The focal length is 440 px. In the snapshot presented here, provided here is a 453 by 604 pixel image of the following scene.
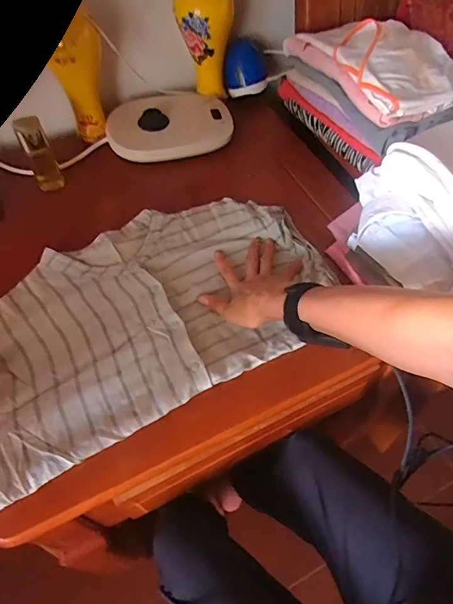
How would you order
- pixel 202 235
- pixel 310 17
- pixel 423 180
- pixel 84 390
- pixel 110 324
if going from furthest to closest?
pixel 310 17, pixel 202 235, pixel 110 324, pixel 84 390, pixel 423 180

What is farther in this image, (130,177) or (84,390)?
(130,177)

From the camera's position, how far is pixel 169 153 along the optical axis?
0.812m

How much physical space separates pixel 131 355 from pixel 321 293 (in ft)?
0.867

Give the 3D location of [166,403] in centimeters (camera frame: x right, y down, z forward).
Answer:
(-7.1, 12.2, 52.2)

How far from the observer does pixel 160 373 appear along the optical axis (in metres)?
0.548

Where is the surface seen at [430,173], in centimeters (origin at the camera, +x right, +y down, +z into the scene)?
(22.2, -13.9, 47.0)

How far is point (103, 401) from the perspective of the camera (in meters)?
0.534

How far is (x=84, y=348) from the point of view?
0.578 metres

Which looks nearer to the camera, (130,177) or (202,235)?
(202,235)

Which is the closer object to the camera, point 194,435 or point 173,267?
point 194,435

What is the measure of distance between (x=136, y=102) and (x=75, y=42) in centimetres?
13.6

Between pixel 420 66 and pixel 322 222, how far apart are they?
253 millimetres

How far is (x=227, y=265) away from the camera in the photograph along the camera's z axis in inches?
25.45

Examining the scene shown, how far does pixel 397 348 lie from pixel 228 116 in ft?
2.053

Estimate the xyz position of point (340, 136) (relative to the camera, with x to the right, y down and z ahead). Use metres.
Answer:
(0.181, -0.260, 0.697)

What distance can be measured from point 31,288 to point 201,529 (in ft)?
1.310

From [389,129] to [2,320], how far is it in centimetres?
58.0

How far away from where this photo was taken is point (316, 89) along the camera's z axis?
708 millimetres

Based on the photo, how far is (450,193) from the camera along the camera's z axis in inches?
17.92

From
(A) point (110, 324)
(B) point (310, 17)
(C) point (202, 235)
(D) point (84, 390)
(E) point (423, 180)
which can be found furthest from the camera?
(B) point (310, 17)

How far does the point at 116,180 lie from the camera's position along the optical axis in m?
0.795

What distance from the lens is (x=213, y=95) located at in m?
0.857
